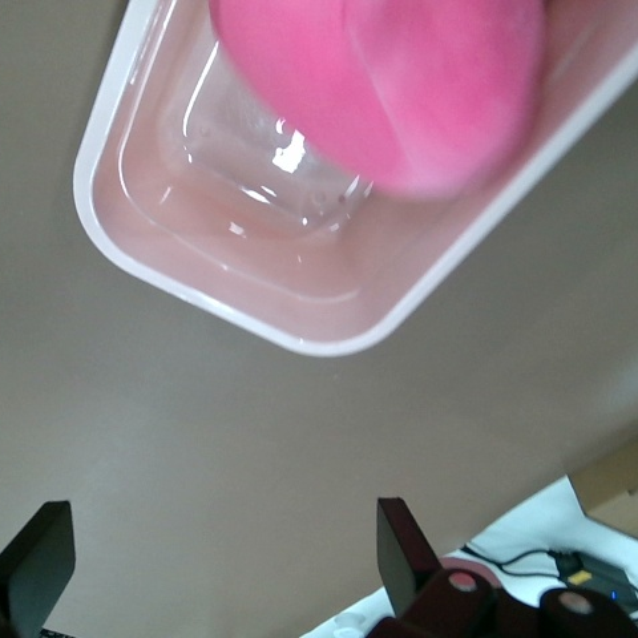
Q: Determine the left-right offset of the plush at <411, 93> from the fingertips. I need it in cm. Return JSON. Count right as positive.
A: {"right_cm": 9.0}
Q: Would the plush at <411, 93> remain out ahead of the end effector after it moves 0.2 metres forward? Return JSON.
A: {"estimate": false}
